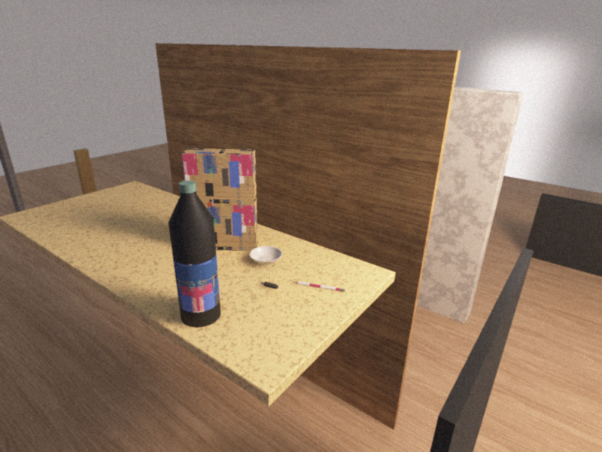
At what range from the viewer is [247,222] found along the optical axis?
1.126 m

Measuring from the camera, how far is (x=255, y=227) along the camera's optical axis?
1143 millimetres

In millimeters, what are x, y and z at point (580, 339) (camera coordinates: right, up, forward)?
(1454, -589, 2048)

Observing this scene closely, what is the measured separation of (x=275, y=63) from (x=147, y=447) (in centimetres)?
144.9

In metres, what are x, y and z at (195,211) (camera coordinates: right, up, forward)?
(-0.203, 0.028, 0.757)

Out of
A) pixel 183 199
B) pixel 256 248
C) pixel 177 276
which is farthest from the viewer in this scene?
pixel 256 248

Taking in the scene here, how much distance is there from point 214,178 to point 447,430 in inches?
32.26

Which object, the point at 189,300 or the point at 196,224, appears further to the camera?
the point at 189,300

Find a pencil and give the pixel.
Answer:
(320, 286)

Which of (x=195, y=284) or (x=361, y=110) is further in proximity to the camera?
(x=361, y=110)

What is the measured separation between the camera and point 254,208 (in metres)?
1.114

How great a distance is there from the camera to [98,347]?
6.306 feet

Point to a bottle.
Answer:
[195, 258]

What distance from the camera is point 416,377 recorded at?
5.864 ft

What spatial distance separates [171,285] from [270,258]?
0.914ft

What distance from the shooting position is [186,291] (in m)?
0.810

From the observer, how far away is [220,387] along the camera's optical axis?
1.714 meters

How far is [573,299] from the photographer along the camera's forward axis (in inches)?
93.56

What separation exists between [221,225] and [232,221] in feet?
0.109

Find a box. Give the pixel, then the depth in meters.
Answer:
(226, 193), 1.090 meters

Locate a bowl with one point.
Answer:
(266, 255)
